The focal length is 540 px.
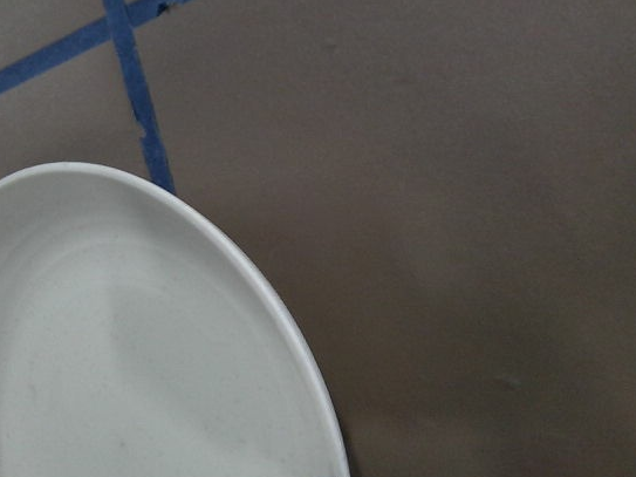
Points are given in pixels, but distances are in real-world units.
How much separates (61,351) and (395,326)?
5.49 inches

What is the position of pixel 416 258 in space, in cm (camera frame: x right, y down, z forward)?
(3.3, 0.7, 18.5)

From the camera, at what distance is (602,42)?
0.527 feet

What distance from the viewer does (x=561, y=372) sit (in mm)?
175

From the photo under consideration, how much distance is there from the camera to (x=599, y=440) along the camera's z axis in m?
0.17

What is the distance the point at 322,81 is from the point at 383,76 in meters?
0.02

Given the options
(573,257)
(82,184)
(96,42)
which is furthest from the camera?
(96,42)

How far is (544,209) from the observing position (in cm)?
17.1

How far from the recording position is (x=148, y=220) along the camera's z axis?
0.20 m

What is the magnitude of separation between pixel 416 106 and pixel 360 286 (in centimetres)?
6.4

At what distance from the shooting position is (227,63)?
199 millimetres

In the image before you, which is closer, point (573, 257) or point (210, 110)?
point (573, 257)

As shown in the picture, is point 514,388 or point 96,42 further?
point 96,42

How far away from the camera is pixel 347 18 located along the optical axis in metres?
0.18

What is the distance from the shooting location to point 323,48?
0.19 metres

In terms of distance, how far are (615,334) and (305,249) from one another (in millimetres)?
102

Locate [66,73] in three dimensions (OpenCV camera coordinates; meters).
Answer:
(-0.106, -0.070, 0.222)

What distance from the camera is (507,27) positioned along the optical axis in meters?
0.17

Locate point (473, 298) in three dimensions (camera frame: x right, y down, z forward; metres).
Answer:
(0.051, 0.020, 0.180)

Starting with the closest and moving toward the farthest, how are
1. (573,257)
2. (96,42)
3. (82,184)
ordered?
(573,257) < (82,184) < (96,42)

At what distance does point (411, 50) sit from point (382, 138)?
30 mm

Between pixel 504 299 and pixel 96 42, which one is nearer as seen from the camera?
pixel 504 299

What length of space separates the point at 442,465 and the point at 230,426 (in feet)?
0.25
